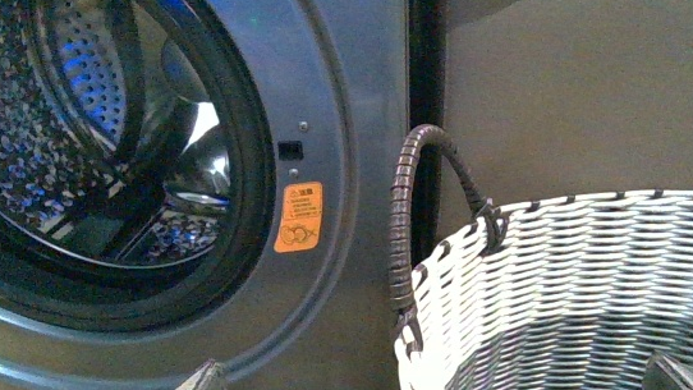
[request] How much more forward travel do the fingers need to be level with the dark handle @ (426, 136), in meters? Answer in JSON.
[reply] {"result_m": 0.186}
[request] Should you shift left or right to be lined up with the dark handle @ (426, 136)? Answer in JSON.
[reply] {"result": "right"}
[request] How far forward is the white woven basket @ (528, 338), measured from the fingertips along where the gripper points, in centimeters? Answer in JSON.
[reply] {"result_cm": 27.8}
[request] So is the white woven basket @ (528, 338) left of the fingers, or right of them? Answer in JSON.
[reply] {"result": "right"}
